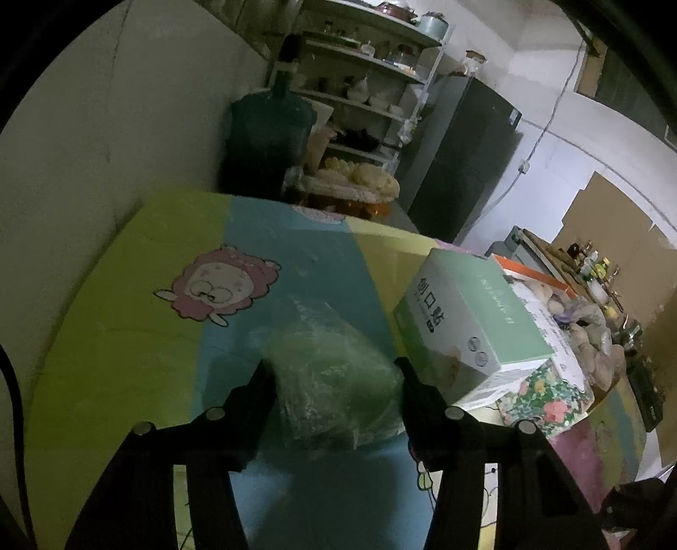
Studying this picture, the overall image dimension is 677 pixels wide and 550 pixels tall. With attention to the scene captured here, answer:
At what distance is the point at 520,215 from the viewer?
1.587m

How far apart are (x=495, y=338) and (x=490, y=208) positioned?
2.311 meters

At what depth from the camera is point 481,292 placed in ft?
0.445

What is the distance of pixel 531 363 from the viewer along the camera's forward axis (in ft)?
0.364

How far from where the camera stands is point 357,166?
3.736ft

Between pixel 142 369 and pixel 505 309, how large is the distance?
211 millimetres

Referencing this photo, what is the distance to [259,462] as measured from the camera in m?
0.100

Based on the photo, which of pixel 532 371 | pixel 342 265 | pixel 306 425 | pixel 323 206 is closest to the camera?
pixel 306 425

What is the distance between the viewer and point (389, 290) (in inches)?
8.63

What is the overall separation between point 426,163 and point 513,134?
0.947 meters

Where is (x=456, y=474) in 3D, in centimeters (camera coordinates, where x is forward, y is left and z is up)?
(5.0, -3.1, -4.6)

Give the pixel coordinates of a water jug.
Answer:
(267,131)

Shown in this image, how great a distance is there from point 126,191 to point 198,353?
21.4 cm

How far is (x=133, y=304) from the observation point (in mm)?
133

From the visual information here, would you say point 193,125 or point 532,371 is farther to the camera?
point 193,125

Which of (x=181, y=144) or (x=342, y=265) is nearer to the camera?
(x=342, y=265)

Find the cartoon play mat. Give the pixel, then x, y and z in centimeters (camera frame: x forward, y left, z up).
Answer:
[127, 339], at (11.7, 12.5, -2.6)

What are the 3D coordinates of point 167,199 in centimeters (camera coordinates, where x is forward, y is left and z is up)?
(22.6, 18.5, 10.5)

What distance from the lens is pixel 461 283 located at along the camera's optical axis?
136 millimetres

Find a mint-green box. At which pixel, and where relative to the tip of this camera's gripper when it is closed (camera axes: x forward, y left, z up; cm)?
[470,322], offset (-1.1, -6.8, 2.1)
